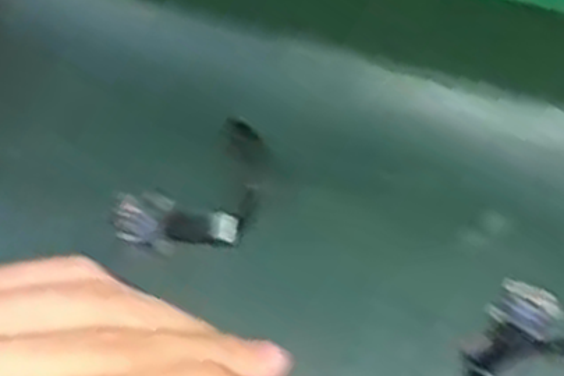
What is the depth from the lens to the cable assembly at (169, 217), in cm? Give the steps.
Edges: (118, 240), (263, 138)
True span across the view ≈ 6.8 cm
Apparent span = √((263 - 118)² + (240 - 138)²) = 177 px
Focal length ≈ 1090 px
Depth = focal length · true span / apparent span = 1090 · 6.8 / 177 = 41.9 cm
